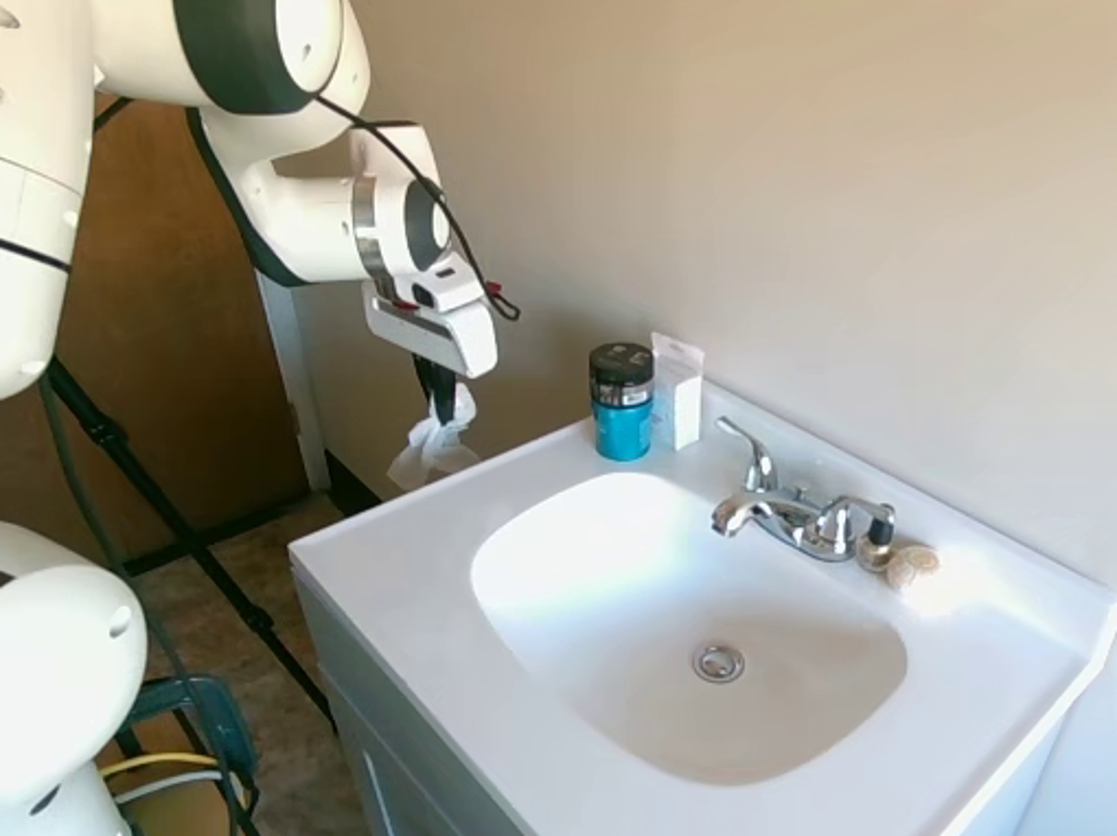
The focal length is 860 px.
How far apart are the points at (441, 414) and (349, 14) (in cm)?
51.7
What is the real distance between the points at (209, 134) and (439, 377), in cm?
39.5
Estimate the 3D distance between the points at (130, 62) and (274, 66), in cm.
6.6
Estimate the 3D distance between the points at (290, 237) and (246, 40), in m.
0.41
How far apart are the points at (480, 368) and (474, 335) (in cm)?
3.8
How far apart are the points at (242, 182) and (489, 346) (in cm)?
29.9
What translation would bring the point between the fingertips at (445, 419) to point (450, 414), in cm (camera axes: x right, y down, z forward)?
0.8, -0.5, -1.1
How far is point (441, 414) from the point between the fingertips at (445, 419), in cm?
2.2
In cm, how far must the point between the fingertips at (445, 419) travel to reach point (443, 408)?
2.8
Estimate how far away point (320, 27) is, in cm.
42.9
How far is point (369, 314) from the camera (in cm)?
102.0
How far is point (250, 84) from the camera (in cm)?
41.8
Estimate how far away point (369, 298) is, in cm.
100.3
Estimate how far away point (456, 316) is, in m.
0.90
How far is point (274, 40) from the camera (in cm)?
40.9
